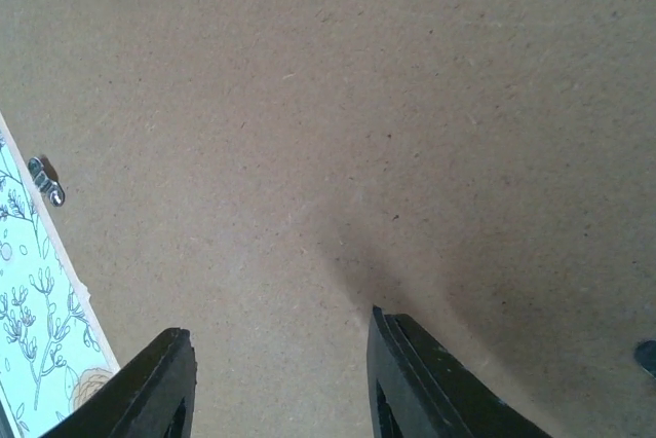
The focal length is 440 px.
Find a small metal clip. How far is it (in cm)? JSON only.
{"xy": [41, 170], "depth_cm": 17.9}
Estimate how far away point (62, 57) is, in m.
0.18
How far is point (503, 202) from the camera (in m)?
0.11
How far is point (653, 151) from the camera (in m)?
0.10
